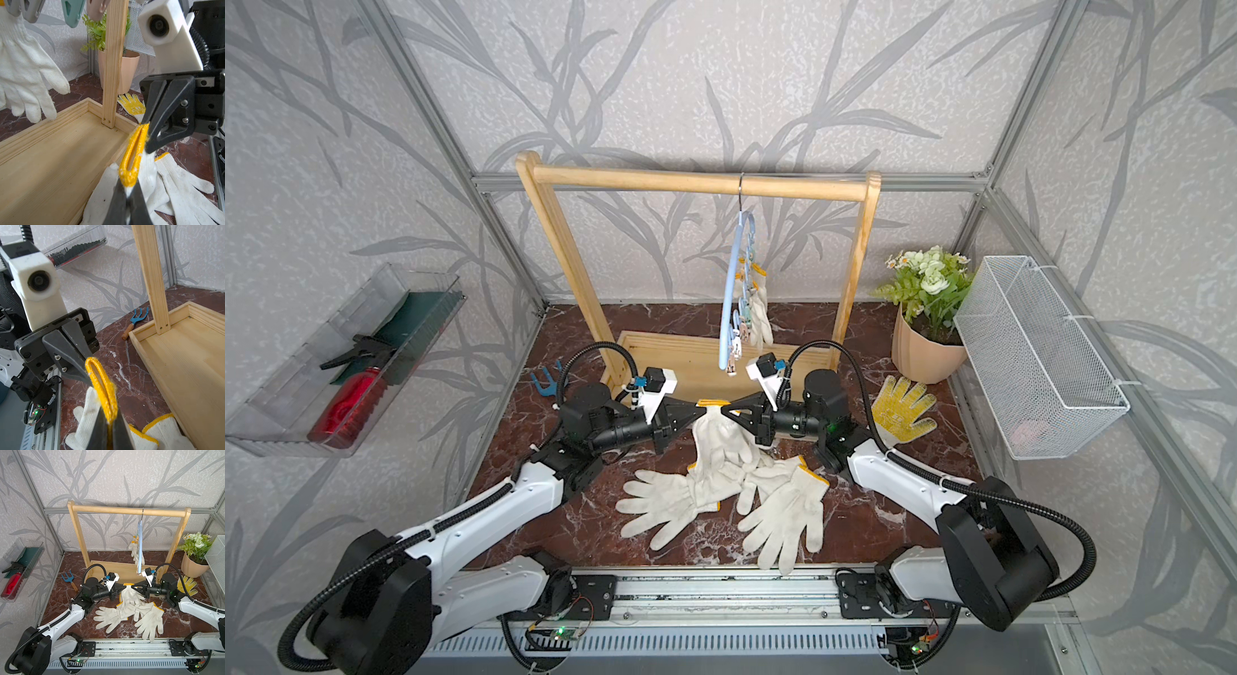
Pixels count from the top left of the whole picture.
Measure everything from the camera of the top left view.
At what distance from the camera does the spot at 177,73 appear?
14.3 centimeters
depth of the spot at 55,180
30.6 centimeters
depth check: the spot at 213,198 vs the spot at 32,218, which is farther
the spot at 213,198
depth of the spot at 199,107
13.9 centimeters
